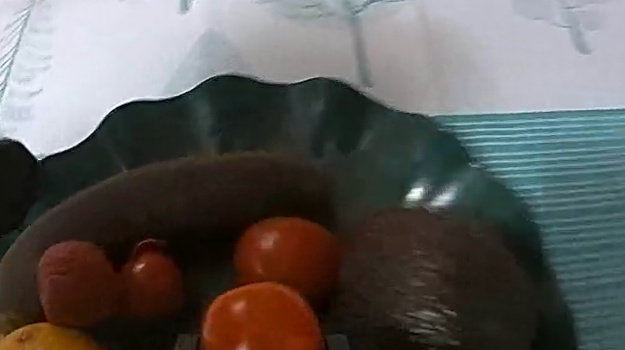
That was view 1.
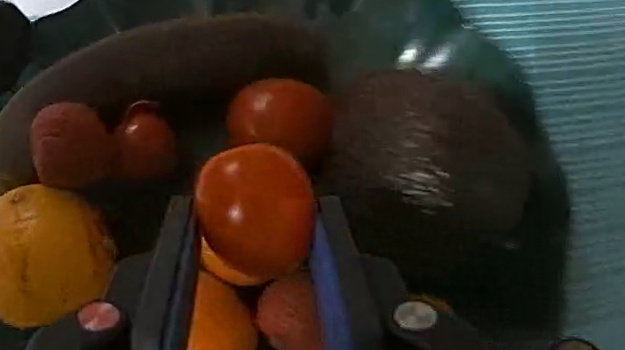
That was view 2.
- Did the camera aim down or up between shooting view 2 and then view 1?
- Up.
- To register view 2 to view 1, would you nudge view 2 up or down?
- Down.
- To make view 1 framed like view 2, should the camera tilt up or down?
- Down.
